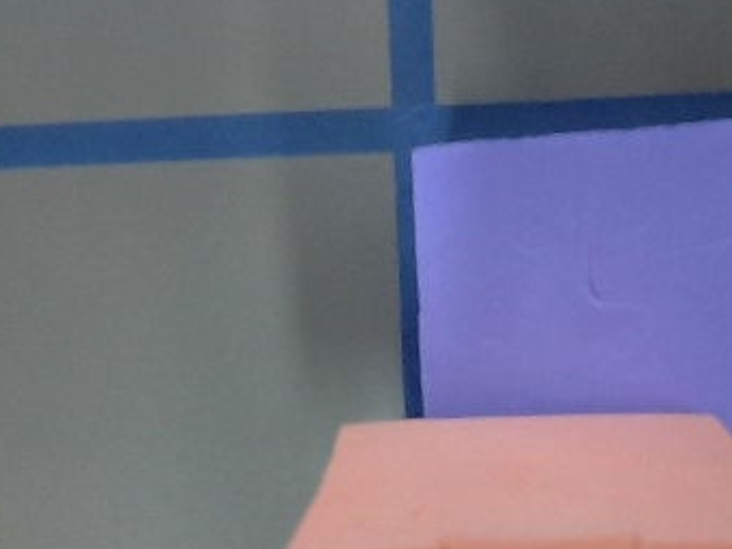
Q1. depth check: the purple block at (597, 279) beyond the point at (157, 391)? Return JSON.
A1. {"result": false}

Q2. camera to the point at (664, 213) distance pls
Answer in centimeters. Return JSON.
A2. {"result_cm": 16.1}

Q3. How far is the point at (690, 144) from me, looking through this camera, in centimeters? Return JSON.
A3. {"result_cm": 16.0}

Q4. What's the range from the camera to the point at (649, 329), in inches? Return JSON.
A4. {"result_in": 6.4}

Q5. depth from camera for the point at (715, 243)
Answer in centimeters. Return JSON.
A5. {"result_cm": 16.0}

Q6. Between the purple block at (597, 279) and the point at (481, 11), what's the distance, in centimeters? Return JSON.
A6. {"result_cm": 8.7}

